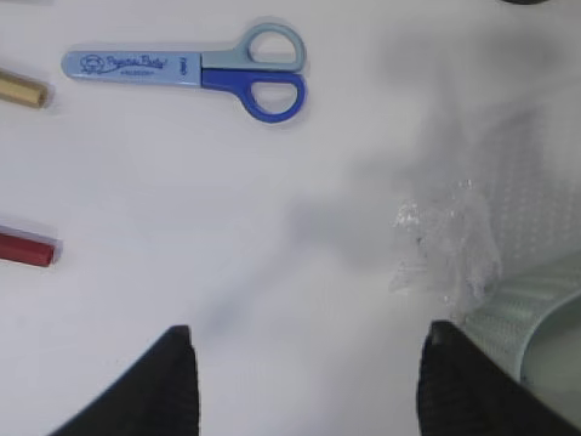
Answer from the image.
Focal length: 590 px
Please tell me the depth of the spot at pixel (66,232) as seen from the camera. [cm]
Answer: It's about 30.8 centimetres away.
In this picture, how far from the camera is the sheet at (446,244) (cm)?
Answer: 33.2 centimetres, roughly.
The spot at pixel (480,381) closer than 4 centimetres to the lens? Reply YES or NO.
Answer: NO
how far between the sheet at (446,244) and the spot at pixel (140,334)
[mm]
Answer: Roughly 173 millimetres in a straight line.
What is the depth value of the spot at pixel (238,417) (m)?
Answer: 0.317 metres, roughly.
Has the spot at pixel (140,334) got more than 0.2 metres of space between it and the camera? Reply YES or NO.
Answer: YES
